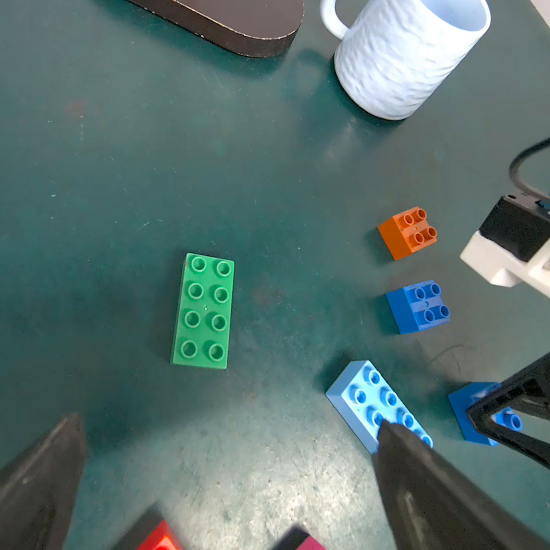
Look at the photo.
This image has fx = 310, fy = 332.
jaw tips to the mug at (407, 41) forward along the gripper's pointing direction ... 9.3 in
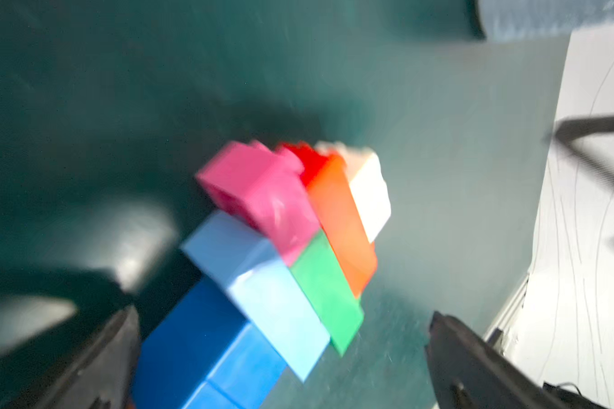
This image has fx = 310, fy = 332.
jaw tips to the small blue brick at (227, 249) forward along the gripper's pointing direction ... 0.5 in
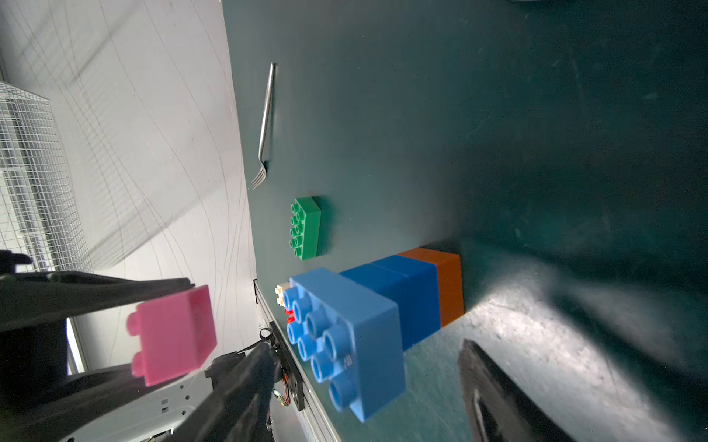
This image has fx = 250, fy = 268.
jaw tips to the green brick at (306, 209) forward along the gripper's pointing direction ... 7.4 in
